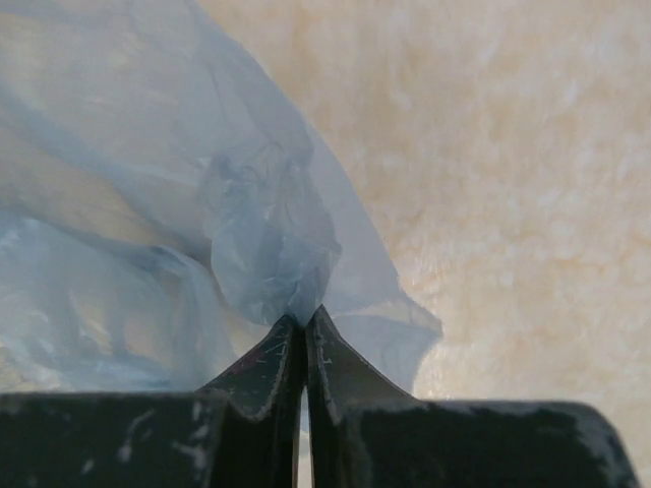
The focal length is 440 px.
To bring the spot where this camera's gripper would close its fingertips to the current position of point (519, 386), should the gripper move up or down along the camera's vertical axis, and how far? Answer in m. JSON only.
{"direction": "down", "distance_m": 0.111}

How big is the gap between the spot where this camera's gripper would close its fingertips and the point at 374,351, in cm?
27.3

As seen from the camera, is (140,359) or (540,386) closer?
(140,359)

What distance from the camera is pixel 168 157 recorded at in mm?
388

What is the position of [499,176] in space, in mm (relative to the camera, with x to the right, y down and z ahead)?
(159, -62, 405)

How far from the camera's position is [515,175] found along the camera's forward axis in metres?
0.404

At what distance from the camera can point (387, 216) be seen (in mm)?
406

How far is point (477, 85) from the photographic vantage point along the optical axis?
403mm

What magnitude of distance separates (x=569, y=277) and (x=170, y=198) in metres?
0.370

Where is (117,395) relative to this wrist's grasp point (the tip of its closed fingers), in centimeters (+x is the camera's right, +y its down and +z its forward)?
(-0.9, -1.0, -11.6)

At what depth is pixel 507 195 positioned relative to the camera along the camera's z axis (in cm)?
40.5

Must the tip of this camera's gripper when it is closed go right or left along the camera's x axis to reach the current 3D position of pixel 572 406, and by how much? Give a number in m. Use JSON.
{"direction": "right", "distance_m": 0.026}

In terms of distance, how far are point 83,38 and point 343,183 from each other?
26.4 cm

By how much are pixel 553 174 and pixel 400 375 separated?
0.762ft

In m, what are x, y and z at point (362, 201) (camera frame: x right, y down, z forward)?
(0.034, -0.039, 0.406)

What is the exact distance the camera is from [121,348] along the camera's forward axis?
37.9 cm

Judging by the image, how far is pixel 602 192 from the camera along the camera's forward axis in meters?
0.404

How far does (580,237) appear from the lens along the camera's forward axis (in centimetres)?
40.5

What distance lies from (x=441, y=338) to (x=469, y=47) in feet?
0.878

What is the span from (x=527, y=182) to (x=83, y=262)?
40.9cm

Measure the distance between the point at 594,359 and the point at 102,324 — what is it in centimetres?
44.7

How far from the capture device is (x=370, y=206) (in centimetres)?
40.6

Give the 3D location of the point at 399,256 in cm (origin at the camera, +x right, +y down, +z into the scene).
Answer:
(6.8, 1.2, 40.7)
